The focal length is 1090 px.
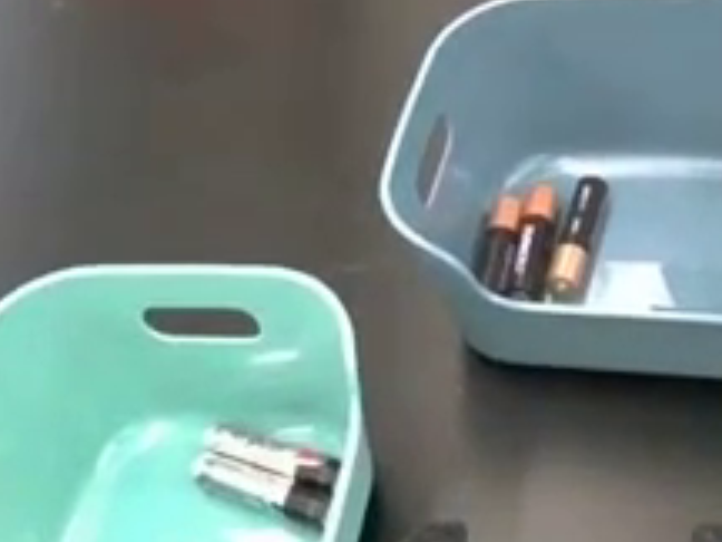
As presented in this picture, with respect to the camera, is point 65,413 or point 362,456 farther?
point 65,413

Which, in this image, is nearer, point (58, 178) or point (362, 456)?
point (362, 456)

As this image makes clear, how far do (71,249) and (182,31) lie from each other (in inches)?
5.00

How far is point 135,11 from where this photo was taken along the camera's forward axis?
50.4cm

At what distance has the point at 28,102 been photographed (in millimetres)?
475

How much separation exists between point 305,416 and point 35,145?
207mm

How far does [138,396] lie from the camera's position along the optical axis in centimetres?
31.4

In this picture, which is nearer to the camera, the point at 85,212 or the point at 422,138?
the point at 422,138

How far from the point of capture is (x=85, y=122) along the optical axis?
455 mm

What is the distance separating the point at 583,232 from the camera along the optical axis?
0.33 metres

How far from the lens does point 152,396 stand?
0.31 meters

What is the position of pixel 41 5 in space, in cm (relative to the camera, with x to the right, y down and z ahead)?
(-14.3, -11.9, 52.6)

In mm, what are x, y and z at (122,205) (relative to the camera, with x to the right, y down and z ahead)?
(-86, -23, 414)

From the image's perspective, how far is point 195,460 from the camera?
31.1cm

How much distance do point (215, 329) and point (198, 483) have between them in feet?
0.14

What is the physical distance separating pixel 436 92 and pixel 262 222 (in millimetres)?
97

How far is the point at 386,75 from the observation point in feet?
1.41

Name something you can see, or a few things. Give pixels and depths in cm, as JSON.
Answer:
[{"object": "blue tray", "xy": [716, 178], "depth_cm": 33.6}]
